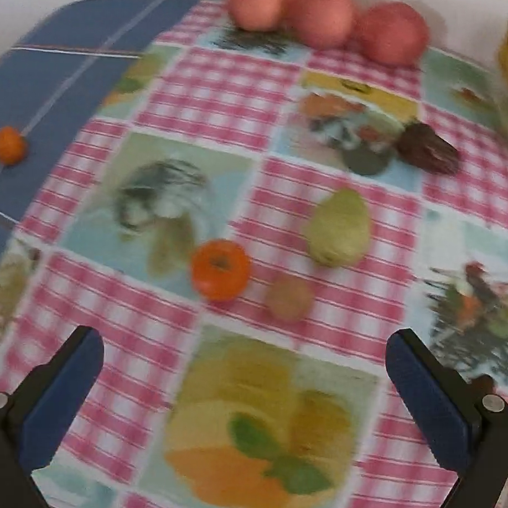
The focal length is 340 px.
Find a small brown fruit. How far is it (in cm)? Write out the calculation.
Position in the image: (290, 298)
Opposite edges: (267, 291), (312, 306)
Size in the image = √((312 - 267)² + (306 - 291)²) = 47 px
True size ≈ 2.7 cm
Distance = focal length × true size / size in the image = 340 × 2.7 / 47 = 19.5 cm
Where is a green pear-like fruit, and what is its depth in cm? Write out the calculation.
Position in the image: (338, 227)
Opposite edges: (336, 190), (336, 268)
Size in the image = 268 - 190 = 78 px
True size ≈ 4.7 cm
Distance = focal length × true size / size in the image = 340 × 4.7 / 78 = 20.5 cm
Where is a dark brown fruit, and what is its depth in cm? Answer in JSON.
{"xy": [427, 148], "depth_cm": 21.6}
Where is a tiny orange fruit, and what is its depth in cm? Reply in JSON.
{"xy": [8, 144], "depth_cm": 25.2}
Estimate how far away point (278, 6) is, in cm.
30.9
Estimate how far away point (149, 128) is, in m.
0.274
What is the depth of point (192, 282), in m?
0.212
